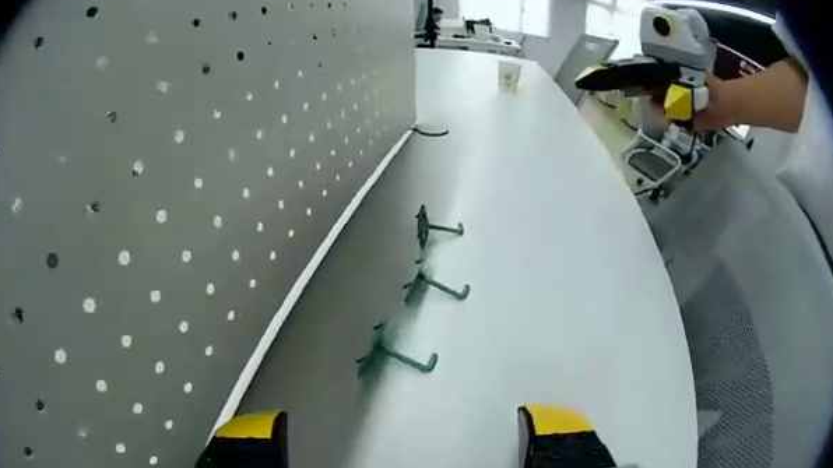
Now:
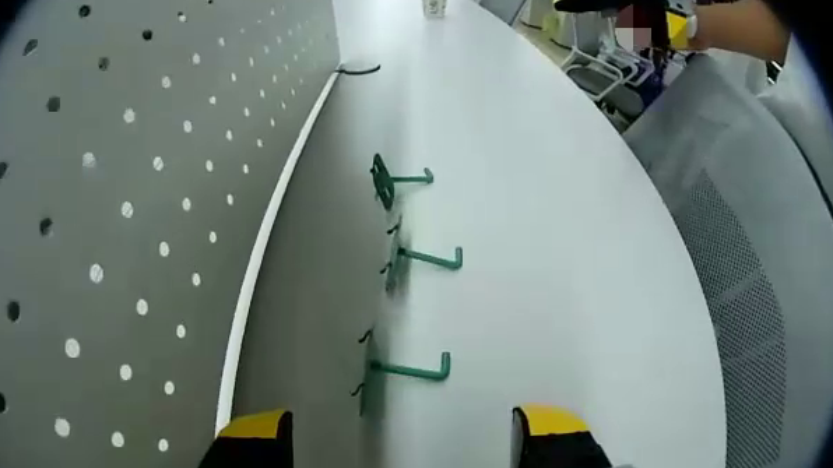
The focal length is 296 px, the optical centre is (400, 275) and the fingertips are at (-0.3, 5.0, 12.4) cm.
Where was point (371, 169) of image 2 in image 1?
[416, 216]
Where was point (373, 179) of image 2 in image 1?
[417, 224]
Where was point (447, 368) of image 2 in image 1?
[433, 364]
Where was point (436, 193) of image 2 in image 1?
[464, 243]
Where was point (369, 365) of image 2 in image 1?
[376, 345]
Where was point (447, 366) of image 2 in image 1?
[434, 363]
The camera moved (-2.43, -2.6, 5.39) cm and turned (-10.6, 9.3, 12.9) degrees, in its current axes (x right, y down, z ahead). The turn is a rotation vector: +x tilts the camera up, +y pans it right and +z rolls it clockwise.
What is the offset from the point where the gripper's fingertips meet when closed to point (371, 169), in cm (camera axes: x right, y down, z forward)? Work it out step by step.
In image 1: (416, 216)
Lens distortion: too large to triangulate
Depth by eye ≈ 19.9 cm
Right of the camera ≈ -2.1 cm
Down from the camera ≈ -7.4 cm
From the fingertips = (right, down, depth) − fingertips = (-2.1, -7.4, 19.9) − (-0.3, 5.0, 12.4) = (-1.8, -12.4, 7.5) cm
Would the fingertips close on that exact spot? no
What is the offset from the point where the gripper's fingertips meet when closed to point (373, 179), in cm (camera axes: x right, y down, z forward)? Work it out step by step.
In image 1: (417, 224)
Lens distortion: small
Corrected for the turn = (417, 224) rotated by (10.6, -9.3, -12.9) degrees = (350, 168)
Parallax in x = 350 − 373 = -23 px
Pixels from centre = 350 − 400 = -50 px
Depth = (focal length × move right − pixels from centre × move ahead) ÷ parallax = (296 × (-2.43) − (-50) × 5.39) ÷ (-23) = (-719.28 − (-269.5)) ÷ (-23) = -449.78 ÷ (-23) = 19.6 cm
Right of the camera ≈ -1.8 cm
Down from the camera ≈ -6.6 cm
From the fingertips = (right, down, depth) − fingertips = (-1.8, -6.6, 19.6) − (-0.3, 5.0, 12.4) = (-1.5, -11.6, 7.2) cm
Would the fingertips close on that exact spot? no
